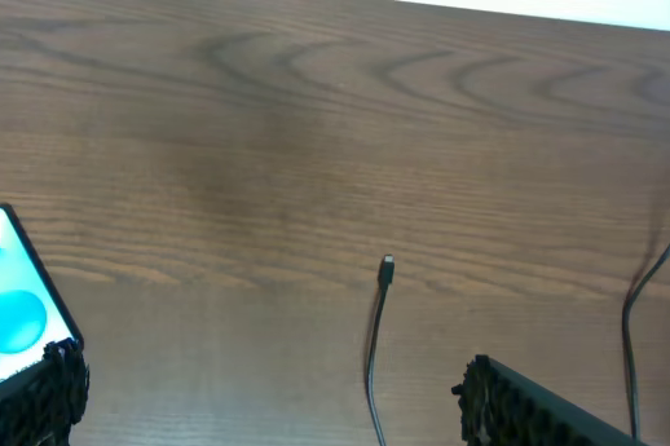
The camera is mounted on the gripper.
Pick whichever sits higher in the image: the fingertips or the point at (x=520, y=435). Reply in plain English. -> In the image, the fingertips appear higher than the point at (x=520, y=435).
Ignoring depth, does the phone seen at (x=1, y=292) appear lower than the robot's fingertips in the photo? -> No.
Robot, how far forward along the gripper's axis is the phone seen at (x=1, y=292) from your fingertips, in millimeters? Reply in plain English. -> Looking down the gripper's axis, the fingertips are behind the phone seen at (x=1, y=292) by 234 mm.
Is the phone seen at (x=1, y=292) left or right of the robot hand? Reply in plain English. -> The phone seen at (x=1, y=292) lies to the gripper's left.
